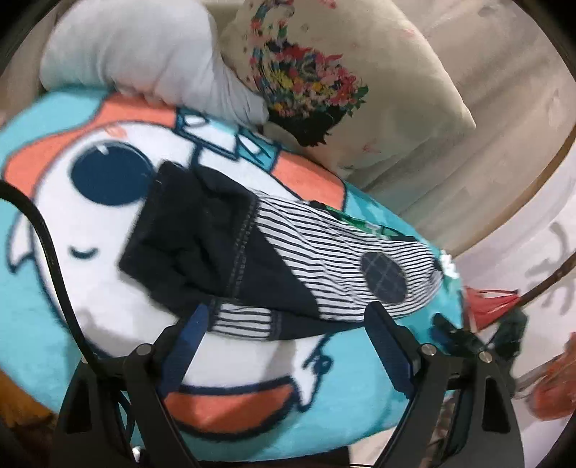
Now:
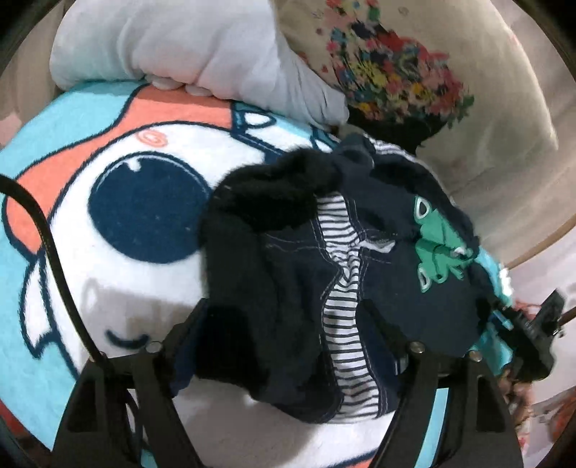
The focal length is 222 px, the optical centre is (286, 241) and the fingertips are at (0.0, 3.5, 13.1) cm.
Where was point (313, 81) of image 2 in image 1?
[239, 89]
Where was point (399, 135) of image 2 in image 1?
[308, 127]
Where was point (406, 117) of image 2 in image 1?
[311, 111]
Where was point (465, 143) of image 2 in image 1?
[369, 127]
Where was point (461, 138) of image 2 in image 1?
[364, 122]
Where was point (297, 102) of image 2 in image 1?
[226, 106]
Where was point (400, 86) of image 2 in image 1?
[303, 87]
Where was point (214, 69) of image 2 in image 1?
[166, 81]
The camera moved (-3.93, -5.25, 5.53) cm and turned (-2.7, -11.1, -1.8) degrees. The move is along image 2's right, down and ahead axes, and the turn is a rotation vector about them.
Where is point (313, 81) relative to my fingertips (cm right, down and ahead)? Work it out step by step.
Same point in image 1: (239, 89)
Lens distortion: too large to triangulate
Depth ≈ 19.2 cm
Right of the camera ≈ 2.9 cm
Down from the camera ≈ -17.3 cm
From the fingertips = (right, down, depth) − fingertips = (2.9, -17.3, 19.2) − (0.0, 3.5, 13.1) = (2.9, -20.8, 6.1) cm
Is that point where the fingertips would close? no
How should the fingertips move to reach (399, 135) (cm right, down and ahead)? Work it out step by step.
Same point in image 1: (308, 127)
Lens distortion: too large to triangulate
Depth ≈ 20.8 cm
Right of the camera ≈ 12.9 cm
Down from the camera ≈ -12.1 cm
From the fingertips = (right, down, depth) − fingertips = (12.9, -12.1, 20.8) − (0.0, 3.5, 13.1) = (12.9, -15.6, 7.7) cm
Is that point where the fingertips would close? no
